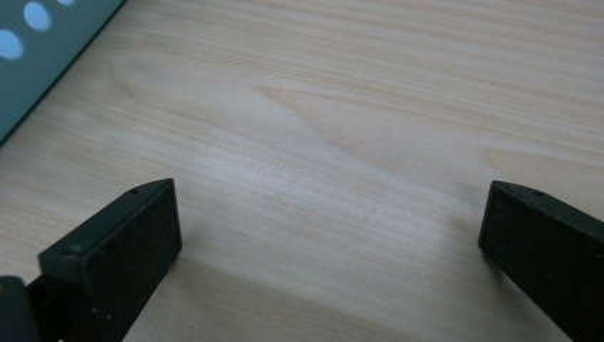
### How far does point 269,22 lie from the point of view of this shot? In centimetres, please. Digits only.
18.6

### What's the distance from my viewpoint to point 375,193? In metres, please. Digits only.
0.138

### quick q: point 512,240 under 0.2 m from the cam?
Yes.

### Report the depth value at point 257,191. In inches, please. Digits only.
5.5

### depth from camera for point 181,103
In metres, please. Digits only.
0.162

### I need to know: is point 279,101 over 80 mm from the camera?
Yes.

